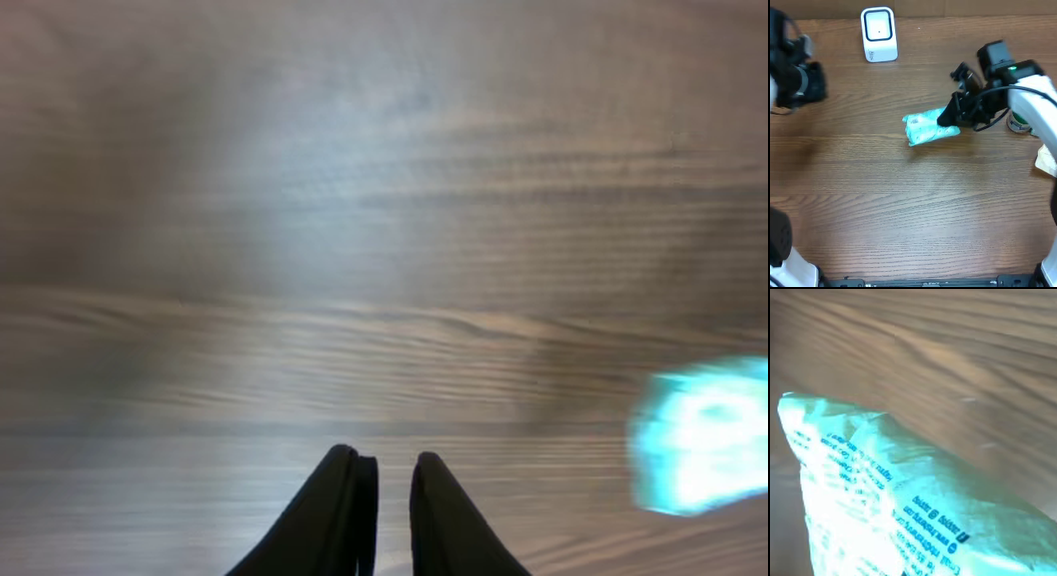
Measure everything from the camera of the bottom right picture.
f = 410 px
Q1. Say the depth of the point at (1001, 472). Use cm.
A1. approximately 21.9 centimetres

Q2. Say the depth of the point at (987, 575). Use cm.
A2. approximately 6.8 centimetres

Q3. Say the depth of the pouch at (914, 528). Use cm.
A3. approximately 8.3 centimetres

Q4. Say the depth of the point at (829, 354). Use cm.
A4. approximately 31.9 centimetres

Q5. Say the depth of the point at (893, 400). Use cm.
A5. approximately 27.3 centimetres

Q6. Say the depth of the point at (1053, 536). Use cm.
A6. approximately 7.6 centimetres

